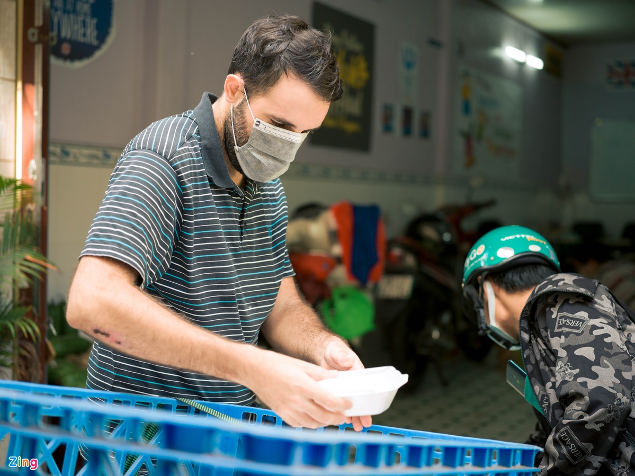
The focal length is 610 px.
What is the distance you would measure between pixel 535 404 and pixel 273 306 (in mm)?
666

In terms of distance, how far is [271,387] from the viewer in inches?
36.4

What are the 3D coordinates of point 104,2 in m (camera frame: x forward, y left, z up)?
(3.27, 1.13, 1.25)

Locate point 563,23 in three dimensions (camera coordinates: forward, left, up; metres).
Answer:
(8.67, -3.47, 3.03)

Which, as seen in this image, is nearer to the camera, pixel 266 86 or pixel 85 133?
pixel 266 86

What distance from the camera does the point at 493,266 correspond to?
1646 millimetres

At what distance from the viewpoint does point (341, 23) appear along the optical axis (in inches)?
196

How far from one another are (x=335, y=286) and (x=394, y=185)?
79.9 inches

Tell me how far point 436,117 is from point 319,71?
5550 millimetres

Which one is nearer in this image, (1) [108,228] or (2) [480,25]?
(1) [108,228]

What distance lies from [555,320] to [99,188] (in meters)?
2.61

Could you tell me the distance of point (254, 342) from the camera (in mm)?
1472

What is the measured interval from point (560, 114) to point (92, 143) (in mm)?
8627

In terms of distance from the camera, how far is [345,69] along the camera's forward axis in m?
5.06

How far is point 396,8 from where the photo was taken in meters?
5.73

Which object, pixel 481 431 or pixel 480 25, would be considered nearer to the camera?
pixel 481 431

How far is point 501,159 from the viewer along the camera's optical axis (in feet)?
26.4

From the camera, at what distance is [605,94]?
9713 mm

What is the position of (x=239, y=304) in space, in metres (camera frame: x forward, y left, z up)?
(1.35, 0.17, -0.15)

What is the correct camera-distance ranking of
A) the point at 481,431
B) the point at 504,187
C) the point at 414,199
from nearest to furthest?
the point at 481,431 → the point at 414,199 → the point at 504,187

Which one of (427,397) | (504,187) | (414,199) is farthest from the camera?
(504,187)

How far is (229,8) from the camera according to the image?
2.91 metres

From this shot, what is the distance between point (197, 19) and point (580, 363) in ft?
8.93
